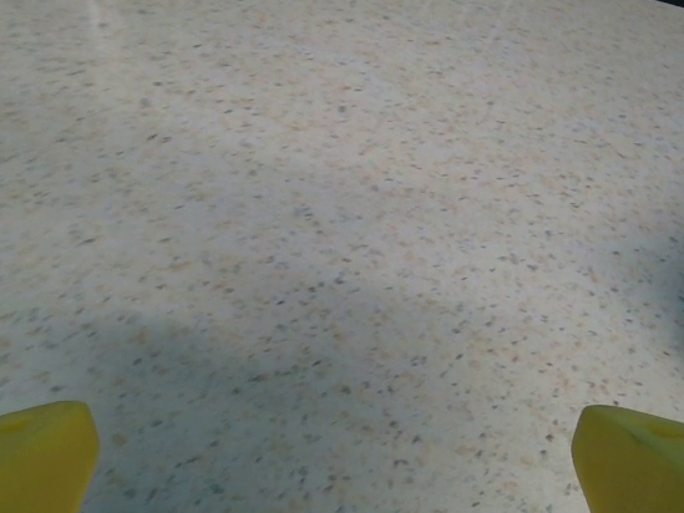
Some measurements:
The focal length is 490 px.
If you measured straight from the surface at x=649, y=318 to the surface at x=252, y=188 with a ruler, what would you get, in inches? Straight line: 7.7 in.
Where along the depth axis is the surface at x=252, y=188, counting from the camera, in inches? Close to 8.9 in.
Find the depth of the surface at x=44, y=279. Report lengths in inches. 7.2 in.
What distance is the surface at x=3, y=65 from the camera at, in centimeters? 24.1 cm or so.
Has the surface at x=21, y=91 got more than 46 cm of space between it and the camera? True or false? False.
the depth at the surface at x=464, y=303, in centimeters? Roughly 21.4 cm.
